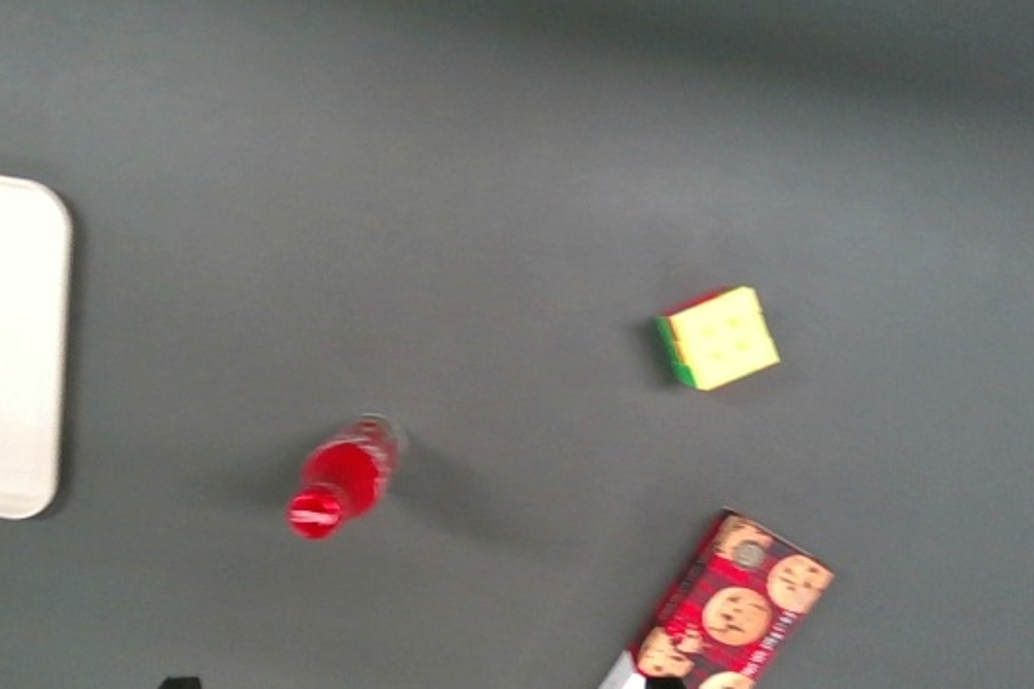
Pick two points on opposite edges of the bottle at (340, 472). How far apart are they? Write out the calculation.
Physical size ≈ 5.1 cm
Edges: (317, 449), (373, 505)
Size in pixels = √((373 − 317)² + (505 − 449)²) = 79 px
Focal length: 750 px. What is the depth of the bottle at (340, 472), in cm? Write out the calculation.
Distance from the camera = focal length × physical size / size in pixels = 750 × 5.1 / 79 = 48.4 cm
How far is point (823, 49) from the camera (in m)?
0.531
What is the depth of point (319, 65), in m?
0.544
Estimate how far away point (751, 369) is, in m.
0.520
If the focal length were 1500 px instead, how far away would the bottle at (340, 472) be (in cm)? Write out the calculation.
Distance from the camera = focal length × physical size / size in pixels = 1500 × 5.1 / 79 = 96.8 cm
